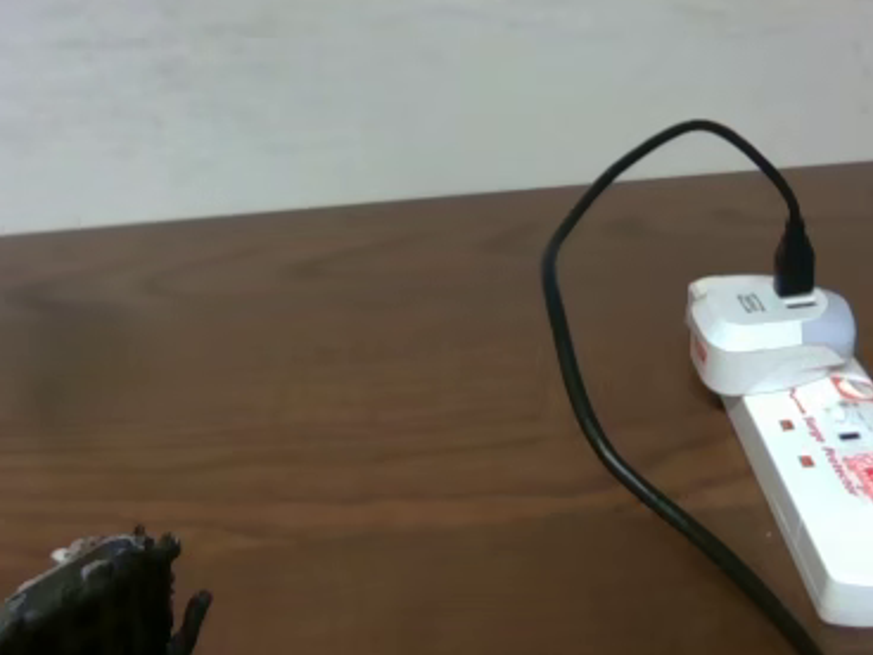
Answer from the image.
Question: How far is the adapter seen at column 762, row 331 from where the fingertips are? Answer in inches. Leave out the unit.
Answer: 10.6

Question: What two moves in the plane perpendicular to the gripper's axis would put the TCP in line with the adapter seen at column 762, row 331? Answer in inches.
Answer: right: 4.0 and down: 3.1

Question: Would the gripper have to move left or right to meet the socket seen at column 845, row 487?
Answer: right

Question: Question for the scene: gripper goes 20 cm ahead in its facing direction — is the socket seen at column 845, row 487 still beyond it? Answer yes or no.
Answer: No

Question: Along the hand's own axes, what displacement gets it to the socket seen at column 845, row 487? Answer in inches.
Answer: right: 4.6, down: 4.2 and forward: 6.3

